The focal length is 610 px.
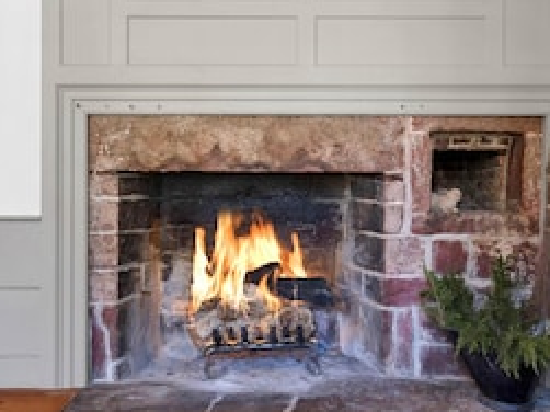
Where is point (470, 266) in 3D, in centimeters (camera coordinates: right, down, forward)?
(88, 26, 277)

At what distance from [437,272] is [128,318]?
143 cm

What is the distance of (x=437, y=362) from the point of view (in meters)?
2.80

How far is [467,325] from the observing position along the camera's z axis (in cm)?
248

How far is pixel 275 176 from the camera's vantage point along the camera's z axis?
3.10 metres

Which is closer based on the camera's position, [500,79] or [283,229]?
[500,79]

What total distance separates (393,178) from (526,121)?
25.6 inches

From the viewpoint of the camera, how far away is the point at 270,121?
8.91 feet

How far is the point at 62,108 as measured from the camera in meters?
2.66

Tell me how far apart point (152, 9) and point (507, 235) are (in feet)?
6.12

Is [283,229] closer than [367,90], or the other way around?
[367,90]

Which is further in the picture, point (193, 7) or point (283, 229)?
point (283, 229)

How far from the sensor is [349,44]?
8.68 ft

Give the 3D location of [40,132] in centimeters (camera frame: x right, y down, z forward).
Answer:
(-103, -33, 267)

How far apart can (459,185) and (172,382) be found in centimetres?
164

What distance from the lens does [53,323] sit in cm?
271

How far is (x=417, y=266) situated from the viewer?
2.77 m

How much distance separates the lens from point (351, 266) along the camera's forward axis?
312 cm

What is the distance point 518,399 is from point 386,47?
154 centimetres

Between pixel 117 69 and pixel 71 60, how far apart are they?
207mm

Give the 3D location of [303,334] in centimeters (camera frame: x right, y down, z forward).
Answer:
(13, 59, 292)
